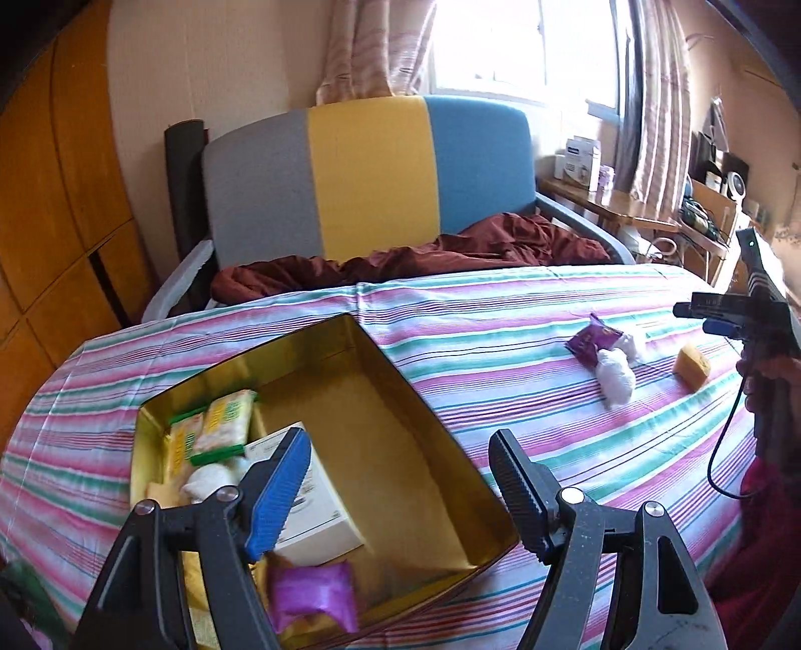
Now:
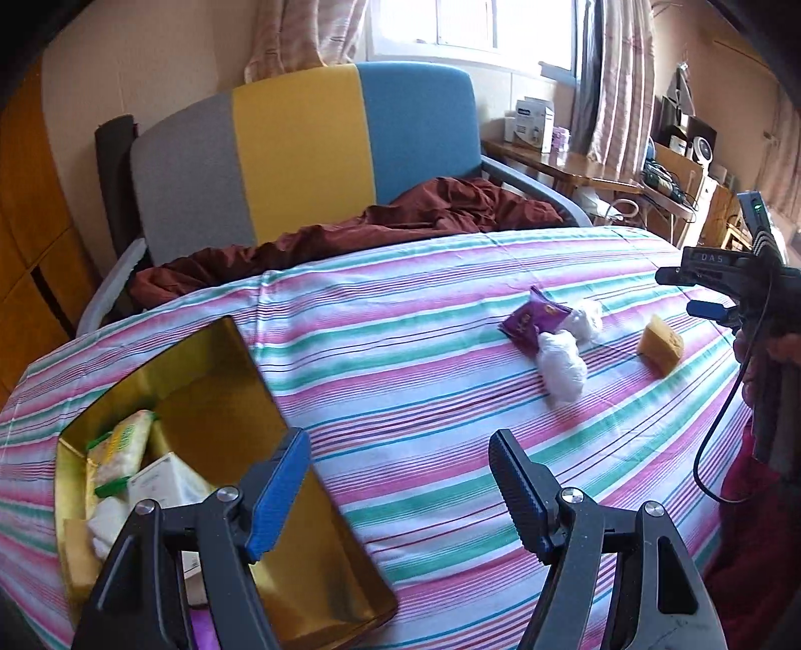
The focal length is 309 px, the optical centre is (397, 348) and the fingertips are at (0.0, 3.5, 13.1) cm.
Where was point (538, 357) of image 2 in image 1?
[597, 369]
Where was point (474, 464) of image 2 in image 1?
[554, 445]
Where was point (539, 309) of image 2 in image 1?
[598, 331]
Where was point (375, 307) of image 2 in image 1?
[465, 321]
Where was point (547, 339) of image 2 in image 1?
[605, 354]
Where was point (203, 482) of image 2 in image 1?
[317, 457]
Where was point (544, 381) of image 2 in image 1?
[602, 388]
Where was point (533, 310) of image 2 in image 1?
[593, 331]
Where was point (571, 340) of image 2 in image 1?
[623, 356]
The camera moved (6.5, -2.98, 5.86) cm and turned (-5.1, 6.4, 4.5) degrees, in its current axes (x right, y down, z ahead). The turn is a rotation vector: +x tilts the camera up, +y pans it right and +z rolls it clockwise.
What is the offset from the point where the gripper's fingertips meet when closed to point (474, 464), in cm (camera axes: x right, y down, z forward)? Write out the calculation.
Match in image 1: (554, 445)
Lens distortion: too large to triangulate
Depth by eye ≈ 21.9 cm
Right of the camera ≈ 5.9 cm
Down from the camera ≈ 8.9 cm
Offset = (right, down, depth) - fingertips = (5.9, 8.9, 21.9) - (0.0, 3.5, 13.1) = (5.9, 5.4, 8.8) cm
Would closing now pinch that exact spot? no
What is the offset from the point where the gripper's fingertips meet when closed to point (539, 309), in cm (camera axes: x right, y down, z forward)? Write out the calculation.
Match in image 1: (598, 331)
Lens distortion: too large to triangulate
Depth by eye ≈ 29.1 cm
Right of the camera ≈ 14.5 cm
Down from the camera ≈ -4.0 cm
Offset = (right, down, depth) - fingertips = (14.5, -4.0, 29.1) - (0.0, 3.5, 13.1) = (14.5, -7.5, 16.0) cm
Would closing now pinch that exact spot? no
